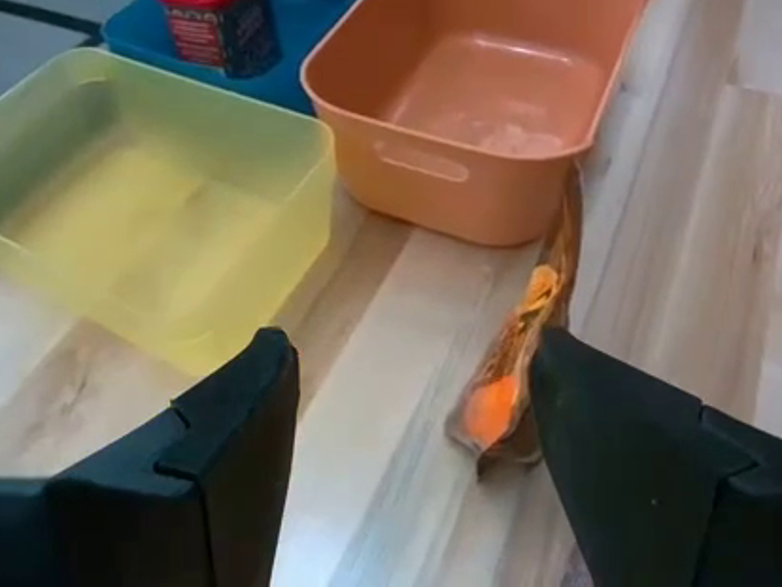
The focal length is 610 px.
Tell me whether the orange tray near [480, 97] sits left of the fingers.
no
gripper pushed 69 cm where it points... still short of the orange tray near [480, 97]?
no
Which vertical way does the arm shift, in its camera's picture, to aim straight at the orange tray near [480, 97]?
Up, in the camera frame.
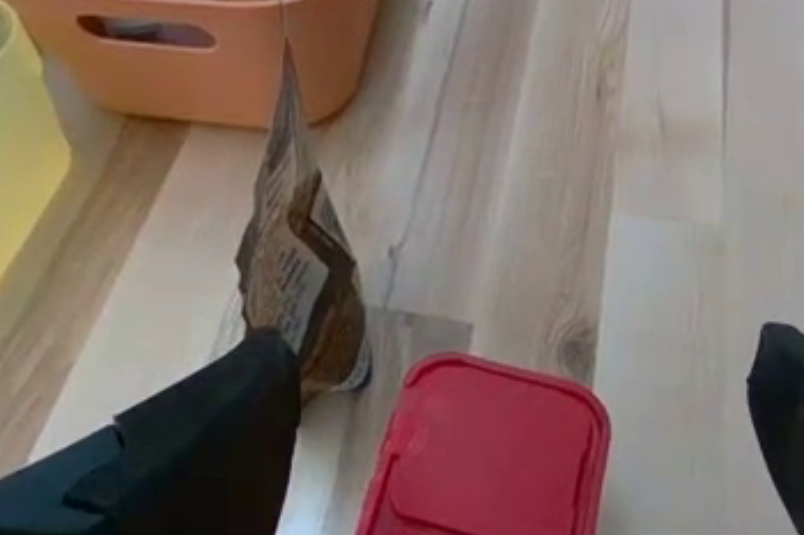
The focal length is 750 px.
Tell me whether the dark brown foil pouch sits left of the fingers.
yes
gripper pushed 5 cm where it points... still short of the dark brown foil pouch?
yes
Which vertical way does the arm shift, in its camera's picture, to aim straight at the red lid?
Down, in the camera frame.
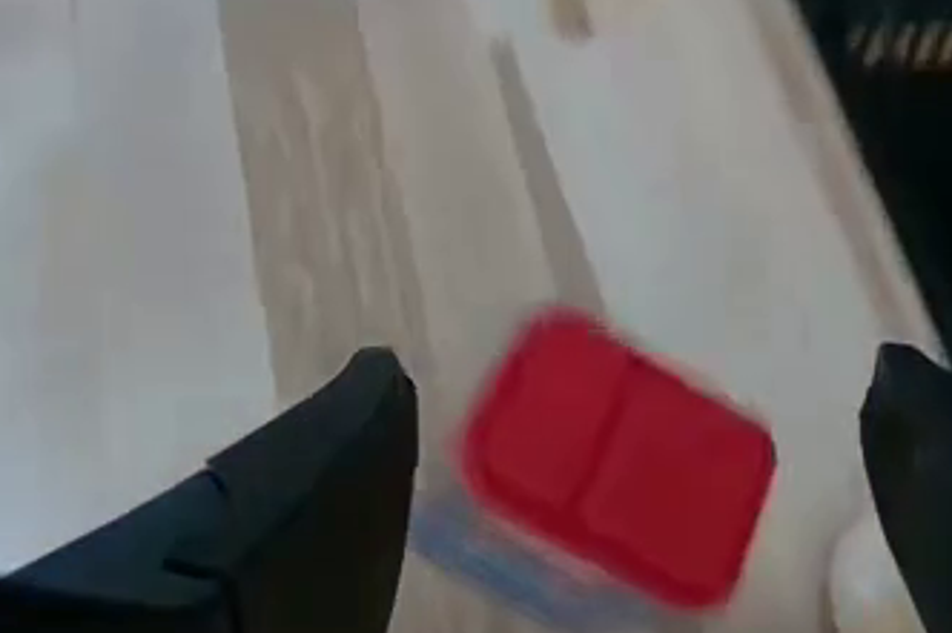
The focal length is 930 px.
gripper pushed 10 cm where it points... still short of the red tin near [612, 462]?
no
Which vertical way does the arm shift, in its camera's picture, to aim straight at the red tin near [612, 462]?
Down, in the camera frame.
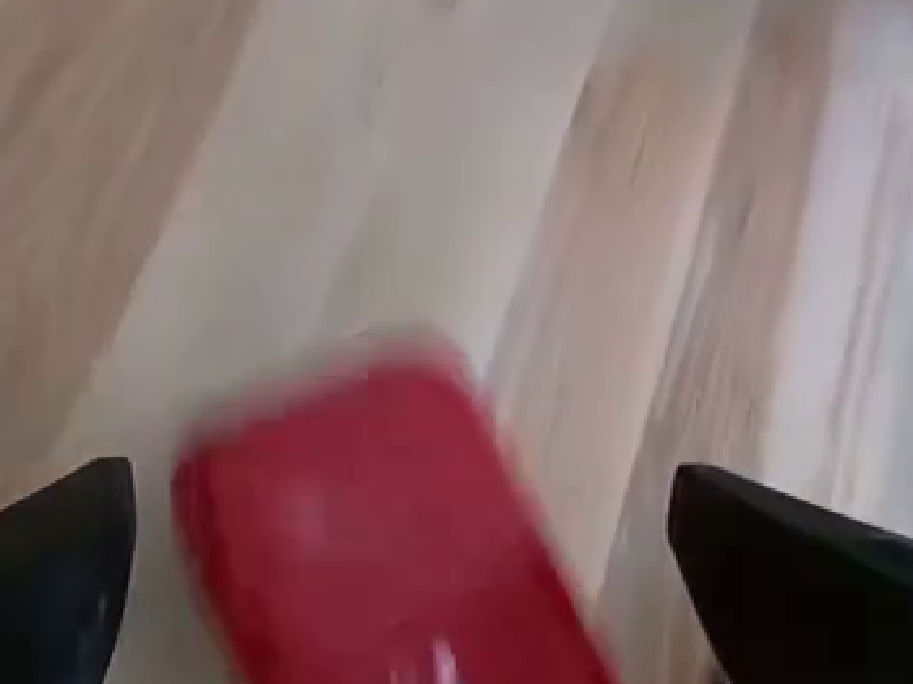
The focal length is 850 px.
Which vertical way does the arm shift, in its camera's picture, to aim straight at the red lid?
Down, in the camera frame.
